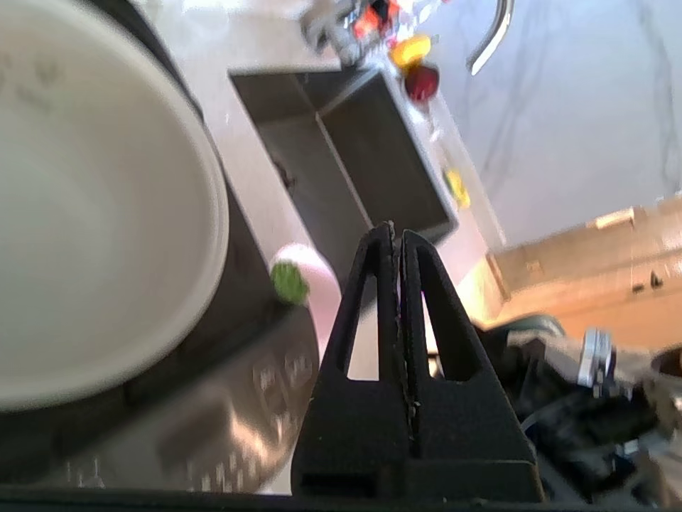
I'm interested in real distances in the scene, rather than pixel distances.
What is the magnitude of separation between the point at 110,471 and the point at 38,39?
24.9 centimetres

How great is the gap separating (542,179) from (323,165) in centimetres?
50.4

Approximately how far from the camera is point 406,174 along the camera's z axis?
100.9 cm

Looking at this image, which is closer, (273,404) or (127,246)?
(273,404)

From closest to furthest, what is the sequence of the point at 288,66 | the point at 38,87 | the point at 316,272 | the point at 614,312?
the point at 38,87
the point at 316,272
the point at 288,66
the point at 614,312

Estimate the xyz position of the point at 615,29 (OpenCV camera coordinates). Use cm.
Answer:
(53.1, -43.7, 88.4)

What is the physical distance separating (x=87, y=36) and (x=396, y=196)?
0.807 m

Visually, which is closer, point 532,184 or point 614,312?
point 532,184

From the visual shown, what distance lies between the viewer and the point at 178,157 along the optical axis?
33.6 cm

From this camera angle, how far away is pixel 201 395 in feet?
0.734

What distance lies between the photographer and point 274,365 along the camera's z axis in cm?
26.0

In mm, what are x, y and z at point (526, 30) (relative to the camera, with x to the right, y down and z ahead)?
(390, -473, 967)

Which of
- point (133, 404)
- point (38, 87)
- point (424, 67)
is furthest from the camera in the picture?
point (424, 67)

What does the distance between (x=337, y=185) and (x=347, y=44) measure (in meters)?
0.351

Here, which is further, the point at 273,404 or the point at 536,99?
the point at 536,99

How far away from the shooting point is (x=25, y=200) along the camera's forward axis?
1.035 ft

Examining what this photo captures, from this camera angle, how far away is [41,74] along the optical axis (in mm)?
297

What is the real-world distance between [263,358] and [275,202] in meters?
0.397

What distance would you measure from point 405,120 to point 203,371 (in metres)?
0.844

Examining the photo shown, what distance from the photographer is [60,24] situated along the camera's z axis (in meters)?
0.271

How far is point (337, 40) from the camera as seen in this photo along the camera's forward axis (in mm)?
826

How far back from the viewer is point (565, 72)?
0.953 metres

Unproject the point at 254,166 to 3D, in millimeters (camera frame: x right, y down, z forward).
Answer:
(-114, -119, 618)
